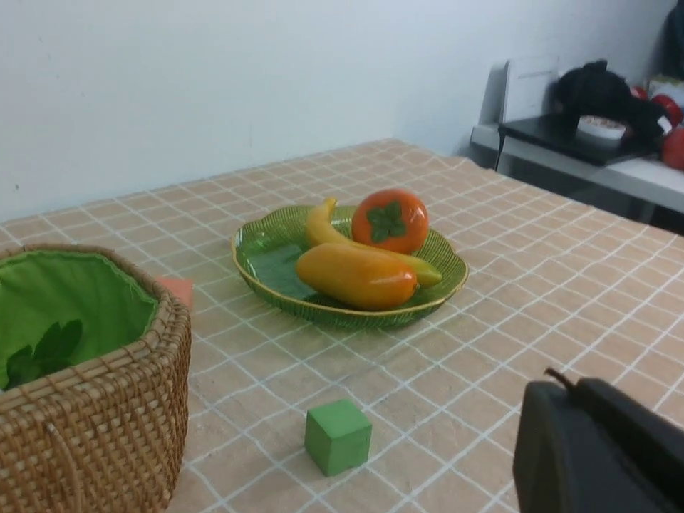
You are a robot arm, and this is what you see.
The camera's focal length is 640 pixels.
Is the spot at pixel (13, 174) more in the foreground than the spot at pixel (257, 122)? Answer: Yep.
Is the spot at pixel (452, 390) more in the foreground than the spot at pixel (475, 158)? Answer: Yep.
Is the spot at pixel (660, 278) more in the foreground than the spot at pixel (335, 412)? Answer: Nope.
